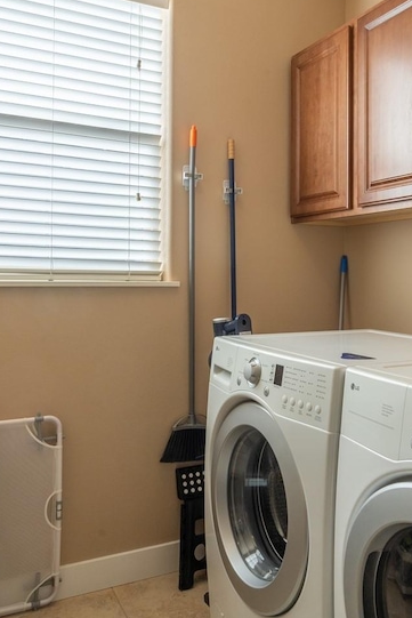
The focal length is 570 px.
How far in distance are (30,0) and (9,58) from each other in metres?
0.24

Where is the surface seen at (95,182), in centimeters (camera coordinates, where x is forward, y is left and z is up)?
(225, 43, 50)

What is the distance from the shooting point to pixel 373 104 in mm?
1993

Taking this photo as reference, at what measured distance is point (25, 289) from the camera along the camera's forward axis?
214 centimetres

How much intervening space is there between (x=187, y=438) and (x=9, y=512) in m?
0.69

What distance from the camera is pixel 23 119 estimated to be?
2124 millimetres

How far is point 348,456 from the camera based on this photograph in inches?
48.9

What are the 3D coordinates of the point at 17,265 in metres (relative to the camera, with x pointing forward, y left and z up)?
(2.14, 0.68, 0.17)

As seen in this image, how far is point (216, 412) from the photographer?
1.82m

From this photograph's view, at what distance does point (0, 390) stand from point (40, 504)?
0.43 meters

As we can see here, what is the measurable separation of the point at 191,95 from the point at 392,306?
125cm

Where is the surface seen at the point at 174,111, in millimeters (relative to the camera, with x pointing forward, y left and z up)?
(2323, 131, 819)

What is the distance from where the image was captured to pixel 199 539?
7.70 ft

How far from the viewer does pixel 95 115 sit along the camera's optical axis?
2.23m

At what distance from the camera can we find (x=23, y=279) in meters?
2.13

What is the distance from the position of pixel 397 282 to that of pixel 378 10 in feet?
3.56

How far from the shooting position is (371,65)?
1998 mm

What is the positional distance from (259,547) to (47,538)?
86 centimetres
